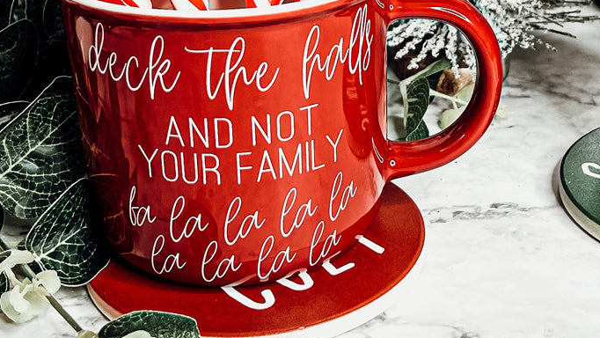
[INFO] the red ceramic mug at column 250, row 122 length estimate (centimeters): 12
[INFO] depth at the red ceramic mug at column 250, row 122 (centimeters): 43
[INFO] the red ceramic mug at column 250, row 122 grasp width (centimeters): 8
